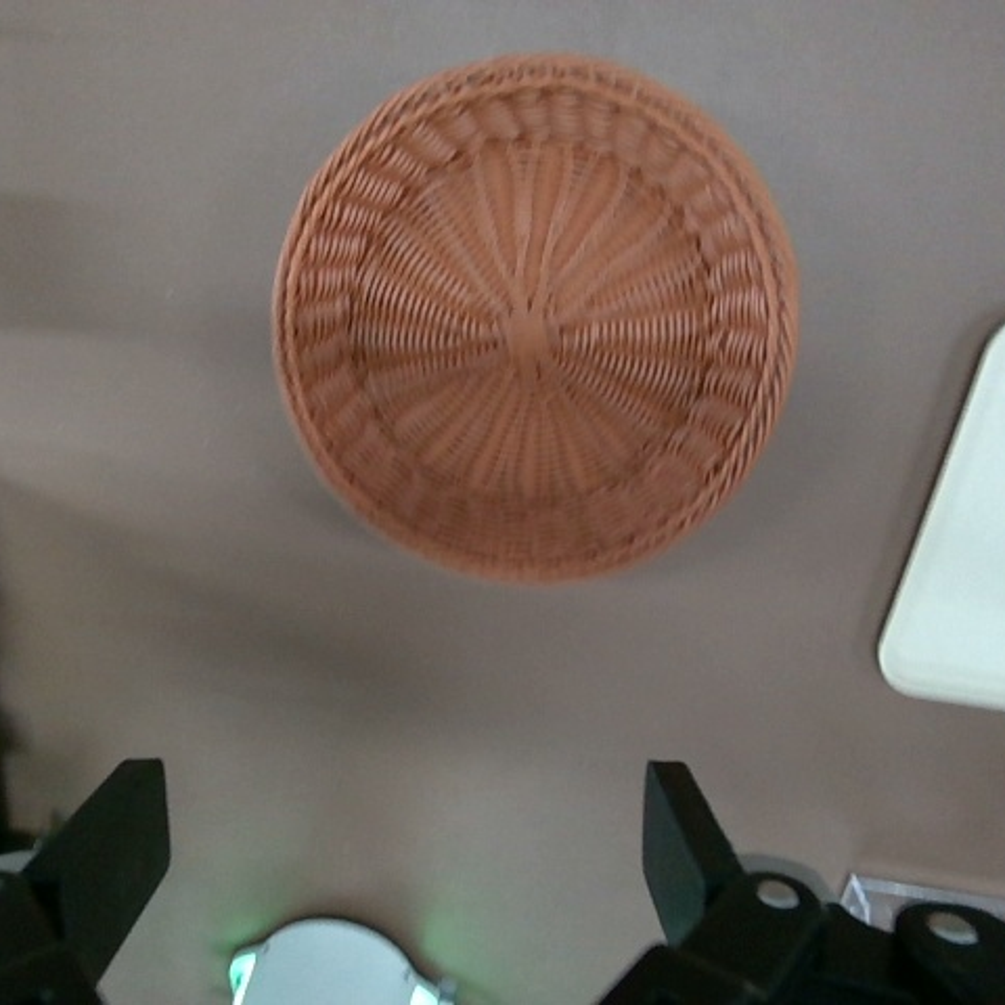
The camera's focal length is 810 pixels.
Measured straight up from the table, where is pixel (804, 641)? 0.0 inches.
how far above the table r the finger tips 15.0 inches.
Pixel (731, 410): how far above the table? 1.5 inches.
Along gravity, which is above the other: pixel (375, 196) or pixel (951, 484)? Pixel (375, 196).
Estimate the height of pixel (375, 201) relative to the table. 0.9 inches.
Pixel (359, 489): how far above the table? 1.8 inches.
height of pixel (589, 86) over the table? 2.2 inches.
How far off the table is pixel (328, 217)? 1.7 inches.
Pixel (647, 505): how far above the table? 1.3 inches.
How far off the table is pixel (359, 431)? 0.8 inches.
